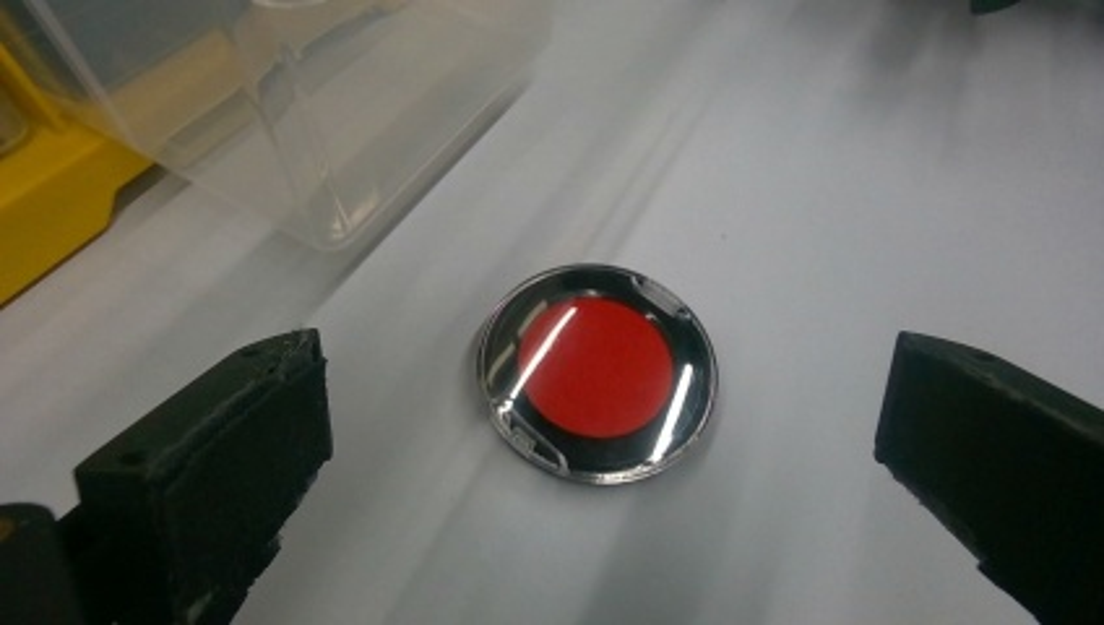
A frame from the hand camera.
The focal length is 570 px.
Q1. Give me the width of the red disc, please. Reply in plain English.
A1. 0.040 m

